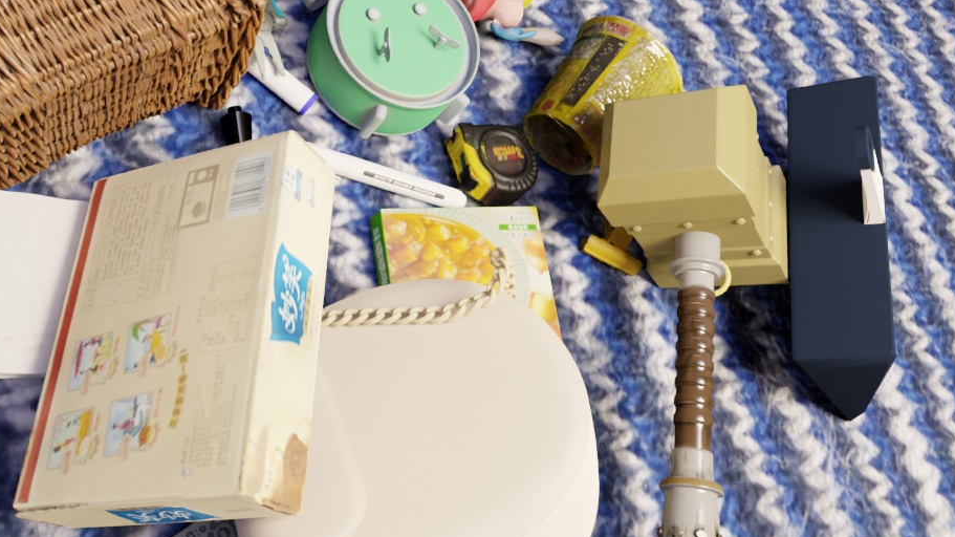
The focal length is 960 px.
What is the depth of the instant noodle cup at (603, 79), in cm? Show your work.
Opposite edges: (532, 145), (655, 35)
True size ≈ 13.4 cm
Size in the image = √((655 - 532)² + (145 - 35)²) = 165 px
Depth = focal length · true size / size in the image = 960 · 13.4 / 165 = 78.0 cm
